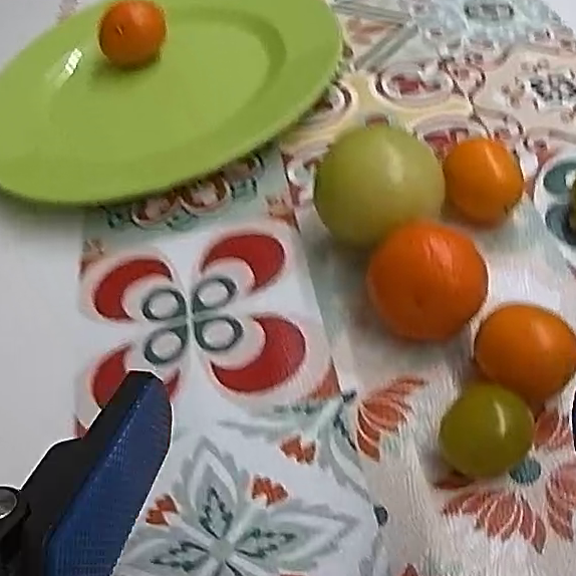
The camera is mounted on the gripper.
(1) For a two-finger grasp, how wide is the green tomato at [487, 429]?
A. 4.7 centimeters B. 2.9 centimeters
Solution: B. 2.9 centimeters
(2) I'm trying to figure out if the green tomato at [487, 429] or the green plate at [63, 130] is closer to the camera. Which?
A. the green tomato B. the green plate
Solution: A. the green tomato
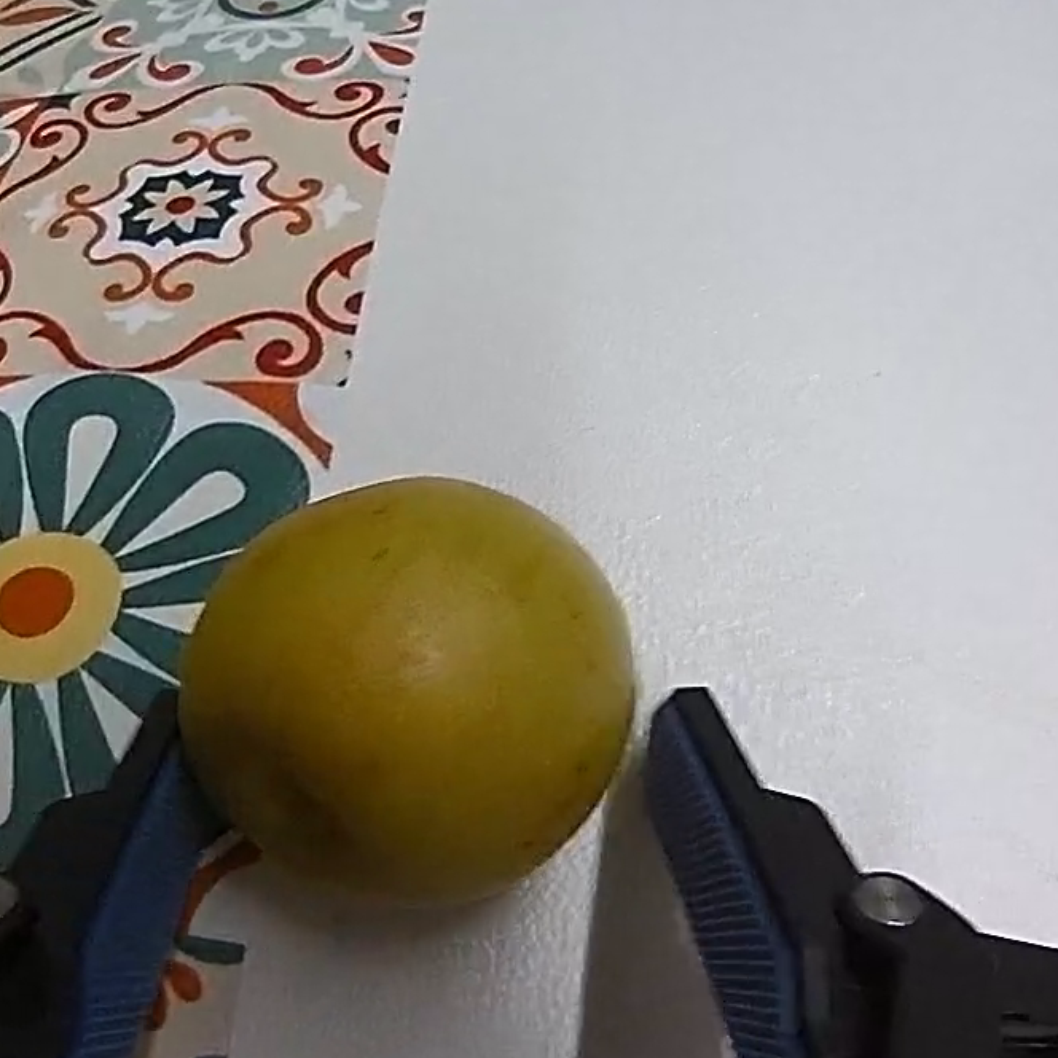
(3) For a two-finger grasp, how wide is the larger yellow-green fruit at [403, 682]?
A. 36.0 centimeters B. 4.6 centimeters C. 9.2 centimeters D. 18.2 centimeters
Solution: B. 4.6 centimeters
